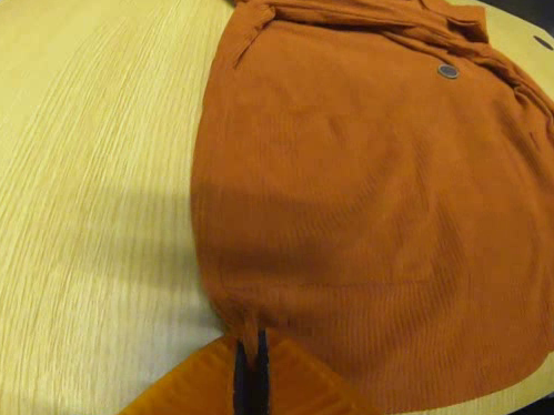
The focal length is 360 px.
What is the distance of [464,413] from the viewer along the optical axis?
0.14 metres

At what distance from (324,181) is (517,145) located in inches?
7.37

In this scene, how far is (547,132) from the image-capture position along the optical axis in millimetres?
261

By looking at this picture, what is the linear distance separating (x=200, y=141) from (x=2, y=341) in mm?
166

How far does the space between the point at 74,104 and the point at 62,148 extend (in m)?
0.04

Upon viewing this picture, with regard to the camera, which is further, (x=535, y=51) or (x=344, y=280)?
(x=535, y=51)

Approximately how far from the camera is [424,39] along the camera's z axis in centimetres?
30.5

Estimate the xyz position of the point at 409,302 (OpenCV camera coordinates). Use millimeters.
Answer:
(66, 54, 162)

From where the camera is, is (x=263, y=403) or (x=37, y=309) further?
(x=37, y=309)

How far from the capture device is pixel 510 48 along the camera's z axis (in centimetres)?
42.4

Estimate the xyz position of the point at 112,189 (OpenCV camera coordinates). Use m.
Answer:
(-0.091, -0.011, 0.181)

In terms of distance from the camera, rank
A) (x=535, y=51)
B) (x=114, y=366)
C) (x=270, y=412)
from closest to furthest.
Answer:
(x=270, y=412), (x=114, y=366), (x=535, y=51)

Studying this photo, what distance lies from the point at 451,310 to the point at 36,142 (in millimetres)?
271

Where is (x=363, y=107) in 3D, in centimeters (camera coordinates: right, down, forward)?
(6.2, -7.9, 23.5)

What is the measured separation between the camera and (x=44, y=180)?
176 mm

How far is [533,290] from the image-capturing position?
0.18m

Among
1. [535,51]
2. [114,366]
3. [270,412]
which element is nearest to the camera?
[270,412]

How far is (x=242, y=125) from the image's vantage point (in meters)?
0.21

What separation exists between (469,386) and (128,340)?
0.558 feet

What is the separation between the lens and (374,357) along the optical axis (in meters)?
0.15

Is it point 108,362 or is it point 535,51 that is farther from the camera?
point 535,51

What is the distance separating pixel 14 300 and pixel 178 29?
280 mm

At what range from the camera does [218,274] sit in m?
0.16
